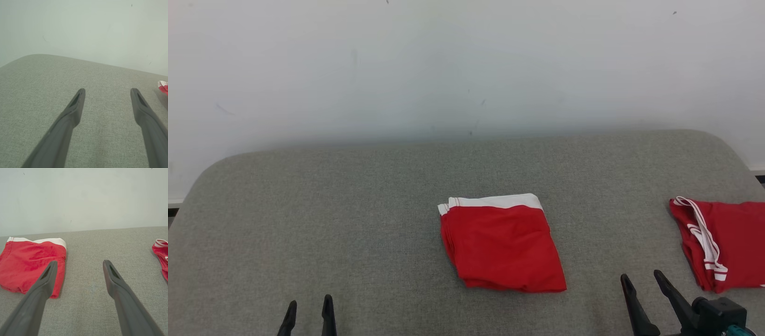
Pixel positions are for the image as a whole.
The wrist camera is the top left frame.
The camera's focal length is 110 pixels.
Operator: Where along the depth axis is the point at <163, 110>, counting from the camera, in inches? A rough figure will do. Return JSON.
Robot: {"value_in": 9}
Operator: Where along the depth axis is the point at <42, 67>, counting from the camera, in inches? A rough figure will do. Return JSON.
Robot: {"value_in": 15}
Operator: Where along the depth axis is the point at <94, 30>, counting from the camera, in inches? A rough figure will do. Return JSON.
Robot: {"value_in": 23}
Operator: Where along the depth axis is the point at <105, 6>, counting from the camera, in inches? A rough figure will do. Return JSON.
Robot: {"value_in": 20}
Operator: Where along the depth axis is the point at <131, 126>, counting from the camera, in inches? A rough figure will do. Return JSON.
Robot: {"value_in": 8}
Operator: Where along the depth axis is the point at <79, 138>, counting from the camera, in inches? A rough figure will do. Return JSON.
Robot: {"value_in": 8}
